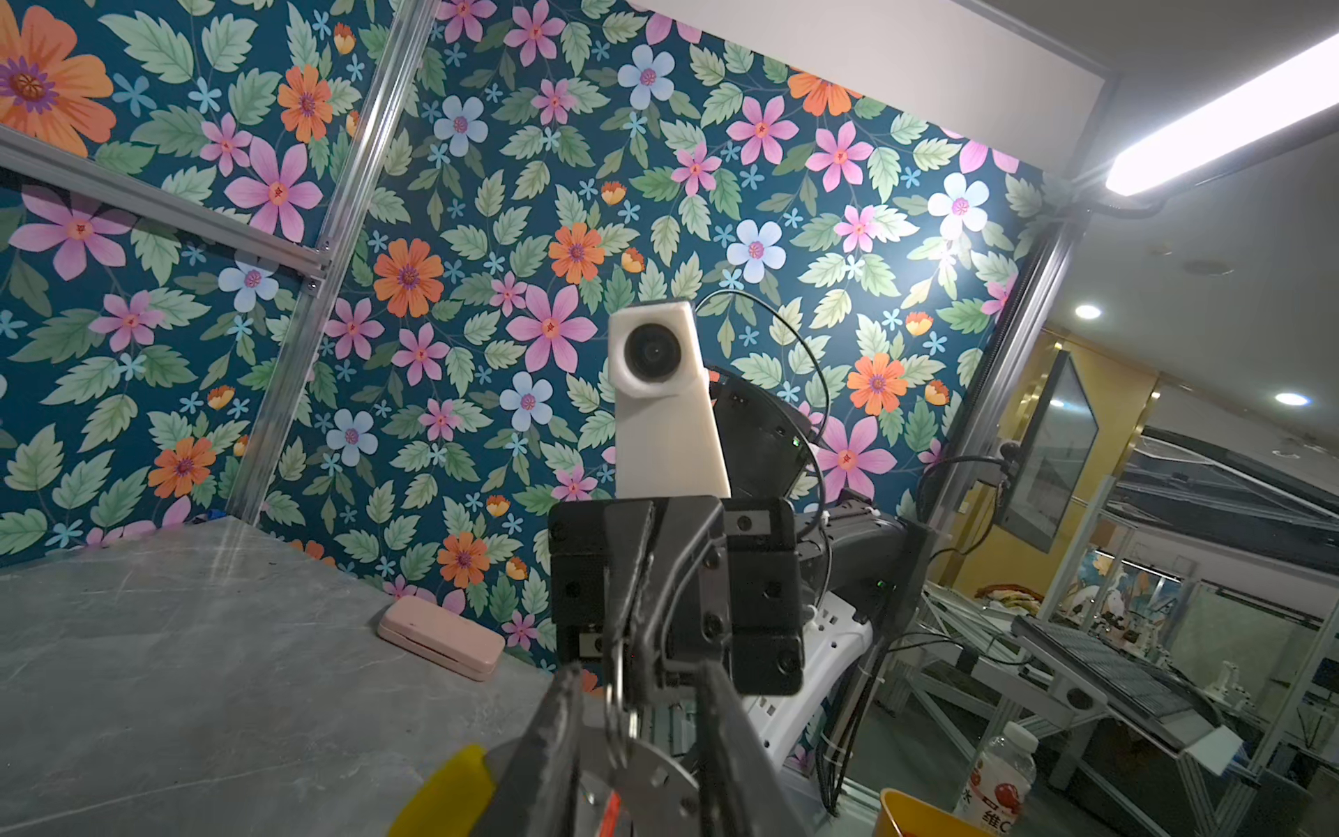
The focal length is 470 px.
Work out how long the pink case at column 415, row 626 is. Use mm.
163 millimeters.
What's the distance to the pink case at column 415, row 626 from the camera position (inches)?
25.1 inches.
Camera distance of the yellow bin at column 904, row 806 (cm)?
66.3 centimeters.
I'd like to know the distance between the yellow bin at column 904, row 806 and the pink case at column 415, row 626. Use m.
0.726 meters.
